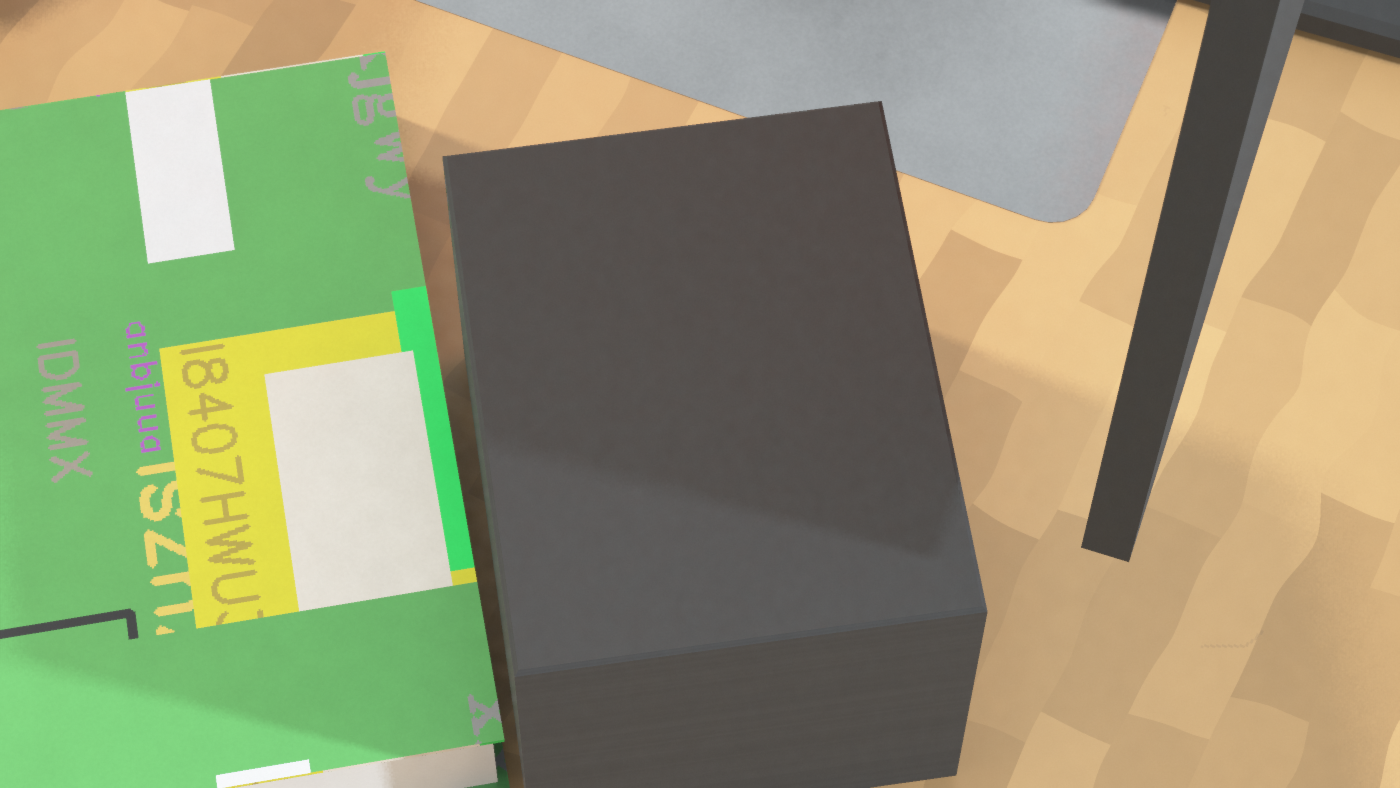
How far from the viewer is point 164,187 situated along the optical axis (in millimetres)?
678

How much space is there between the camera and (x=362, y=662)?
63.3 cm

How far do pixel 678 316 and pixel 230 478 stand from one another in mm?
96

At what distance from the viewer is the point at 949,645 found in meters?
0.594

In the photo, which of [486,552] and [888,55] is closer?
[486,552]

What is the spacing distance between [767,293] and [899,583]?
5.9 centimetres

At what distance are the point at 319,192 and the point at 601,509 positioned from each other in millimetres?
118

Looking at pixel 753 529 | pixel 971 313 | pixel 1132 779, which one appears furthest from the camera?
pixel 971 313

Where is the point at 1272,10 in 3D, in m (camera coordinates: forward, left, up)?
(0.428, -0.069, 0.046)

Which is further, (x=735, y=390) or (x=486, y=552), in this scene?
(x=486, y=552)

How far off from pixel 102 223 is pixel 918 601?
0.187 meters

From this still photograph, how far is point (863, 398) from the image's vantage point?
0.601 m

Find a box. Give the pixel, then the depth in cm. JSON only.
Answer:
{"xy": [715, 457], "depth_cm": 59.5}

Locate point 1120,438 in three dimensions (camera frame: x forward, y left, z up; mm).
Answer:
(534, -63, -7)

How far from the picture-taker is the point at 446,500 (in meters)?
0.647

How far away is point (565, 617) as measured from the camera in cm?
58.2

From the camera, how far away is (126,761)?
24.55 inches

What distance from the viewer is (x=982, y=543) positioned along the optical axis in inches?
26.42
